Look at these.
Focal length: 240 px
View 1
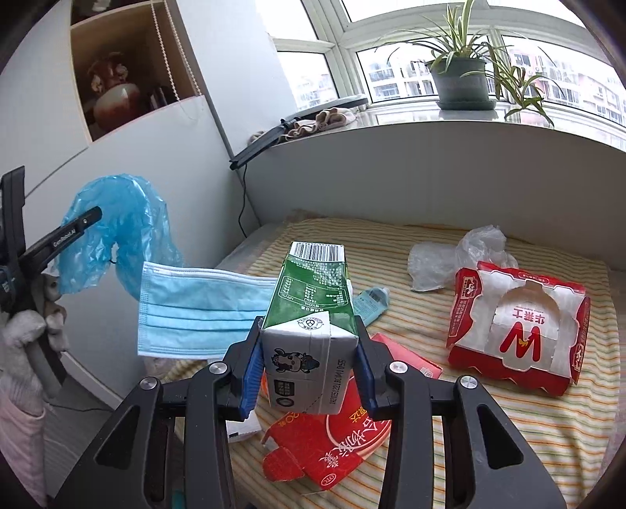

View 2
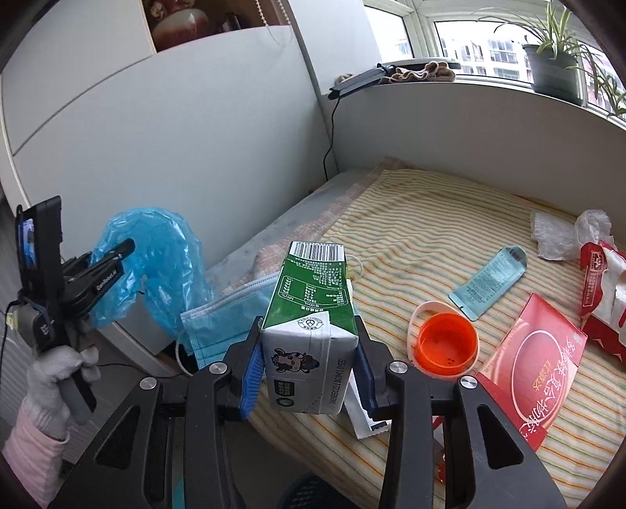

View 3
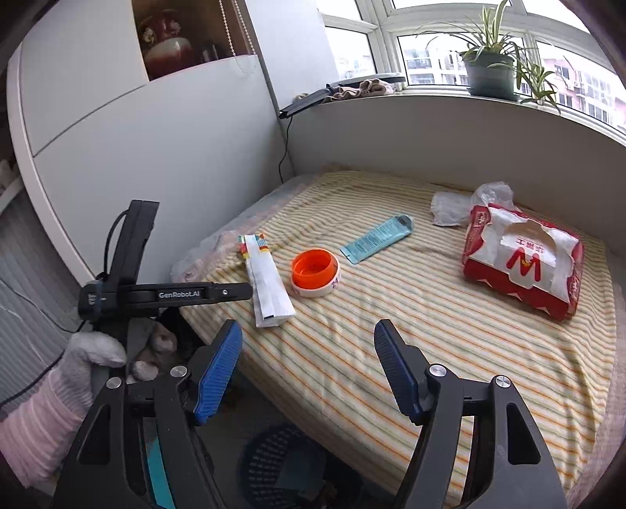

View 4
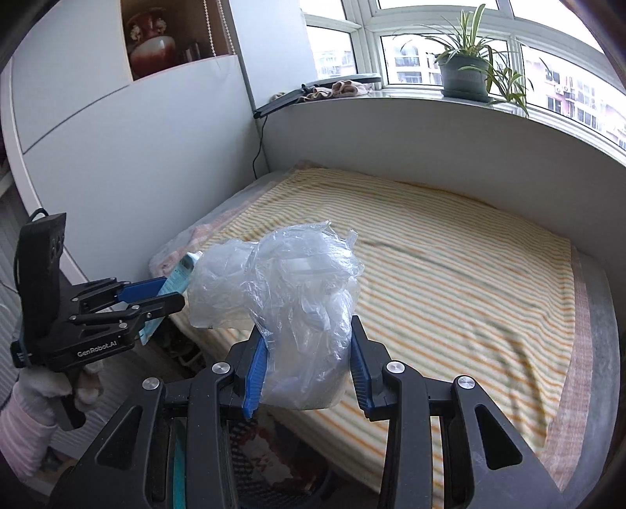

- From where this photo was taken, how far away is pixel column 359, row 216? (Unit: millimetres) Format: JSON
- {"value_mm": 356}
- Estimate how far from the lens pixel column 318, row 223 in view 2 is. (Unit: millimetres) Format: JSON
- {"value_mm": 352}
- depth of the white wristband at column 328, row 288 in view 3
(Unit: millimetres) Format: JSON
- {"value_mm": 248}
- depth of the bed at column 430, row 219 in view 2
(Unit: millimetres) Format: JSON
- {"value_mm": 277}
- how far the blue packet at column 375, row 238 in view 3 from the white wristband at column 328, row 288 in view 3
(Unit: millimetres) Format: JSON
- {"value_mm": 96}
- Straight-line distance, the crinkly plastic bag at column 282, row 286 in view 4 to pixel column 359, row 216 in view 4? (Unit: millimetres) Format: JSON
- {"value_mm": 276}
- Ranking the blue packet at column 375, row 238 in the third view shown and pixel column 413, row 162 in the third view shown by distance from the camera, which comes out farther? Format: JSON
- {"value": "pixel column 413, row 162 in the third view shown"}
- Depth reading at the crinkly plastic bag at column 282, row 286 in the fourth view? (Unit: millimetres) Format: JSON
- {"value_mm": 107}
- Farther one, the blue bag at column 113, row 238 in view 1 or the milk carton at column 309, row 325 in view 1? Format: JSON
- {"value": "blue bag"}
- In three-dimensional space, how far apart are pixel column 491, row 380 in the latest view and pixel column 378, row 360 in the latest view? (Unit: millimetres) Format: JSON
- {"value_mm": 156}
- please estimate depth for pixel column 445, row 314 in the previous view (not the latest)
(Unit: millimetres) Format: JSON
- {"value_mm": 193}
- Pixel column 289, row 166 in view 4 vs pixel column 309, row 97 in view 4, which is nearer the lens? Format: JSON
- {"value": "pixel column 309, row 97 in view 4"}
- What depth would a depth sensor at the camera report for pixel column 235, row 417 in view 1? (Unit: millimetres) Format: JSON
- {"value_mm": 63}
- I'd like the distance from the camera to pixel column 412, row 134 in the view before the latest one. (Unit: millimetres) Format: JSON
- {"value_mm": 368}
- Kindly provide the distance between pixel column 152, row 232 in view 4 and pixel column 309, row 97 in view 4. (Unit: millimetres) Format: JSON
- {"value_mm": 506}
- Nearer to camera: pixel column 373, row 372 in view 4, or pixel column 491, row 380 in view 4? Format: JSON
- {"value": "pixel column 373, row 372 in view 4"}
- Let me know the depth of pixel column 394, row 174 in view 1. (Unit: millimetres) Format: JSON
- {"value_mm": 339}
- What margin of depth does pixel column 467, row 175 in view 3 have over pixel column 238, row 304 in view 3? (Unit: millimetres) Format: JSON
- {"value_mm": 57}
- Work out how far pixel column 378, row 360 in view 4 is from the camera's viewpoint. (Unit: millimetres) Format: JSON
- {"value_mm": 81}
